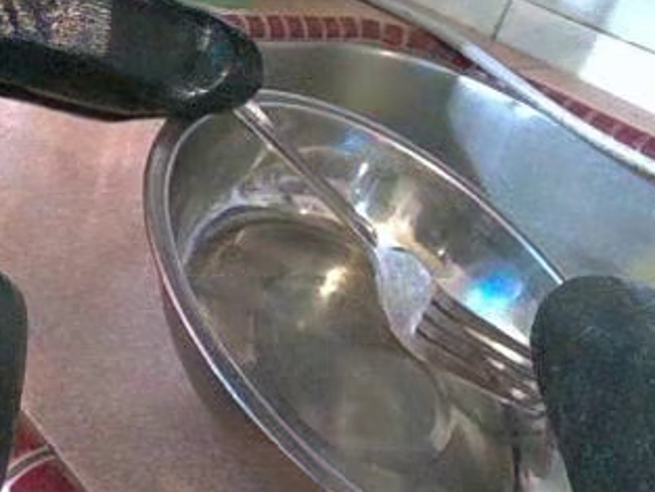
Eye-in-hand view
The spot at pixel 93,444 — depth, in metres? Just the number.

0.195

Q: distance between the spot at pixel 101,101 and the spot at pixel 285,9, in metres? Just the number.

0.454

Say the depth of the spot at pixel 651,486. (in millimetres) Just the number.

80

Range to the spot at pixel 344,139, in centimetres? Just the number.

25.4

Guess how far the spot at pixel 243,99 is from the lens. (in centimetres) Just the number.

21.0

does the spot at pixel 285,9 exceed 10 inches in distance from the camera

yes

